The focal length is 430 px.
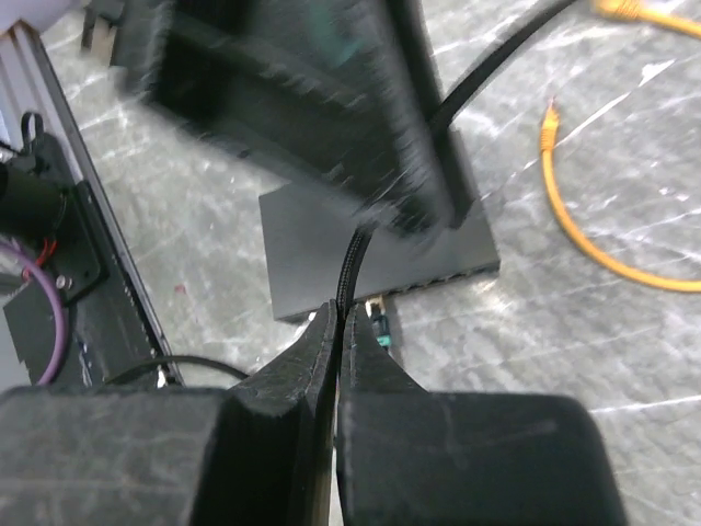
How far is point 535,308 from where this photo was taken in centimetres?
28.1

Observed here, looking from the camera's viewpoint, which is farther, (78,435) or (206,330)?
(206,330)

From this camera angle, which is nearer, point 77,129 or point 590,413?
point 590,413

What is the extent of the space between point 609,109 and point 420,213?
0.27 metres

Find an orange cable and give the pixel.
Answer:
(629, 276)

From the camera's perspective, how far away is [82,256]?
0.39 m

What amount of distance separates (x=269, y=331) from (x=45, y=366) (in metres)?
0.22

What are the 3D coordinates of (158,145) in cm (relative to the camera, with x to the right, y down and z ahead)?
(-19.5, -11.3, 41.7)

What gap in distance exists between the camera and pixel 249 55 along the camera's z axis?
10.4cm

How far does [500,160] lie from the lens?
1.030 ft

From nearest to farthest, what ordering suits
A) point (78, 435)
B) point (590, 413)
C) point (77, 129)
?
point (78, 435) → point (590, 413) → point (77, 129)

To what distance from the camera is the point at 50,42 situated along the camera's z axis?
51.4 centimetres

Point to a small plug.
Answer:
(379, 327)

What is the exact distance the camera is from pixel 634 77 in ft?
0.99

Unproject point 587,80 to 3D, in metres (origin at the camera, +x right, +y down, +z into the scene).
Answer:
(0.167, -0.131, 0.310)

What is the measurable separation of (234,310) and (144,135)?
0.712 feet

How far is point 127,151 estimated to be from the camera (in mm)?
428

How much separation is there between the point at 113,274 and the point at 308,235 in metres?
0.20

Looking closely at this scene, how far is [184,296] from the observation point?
363 millimetres
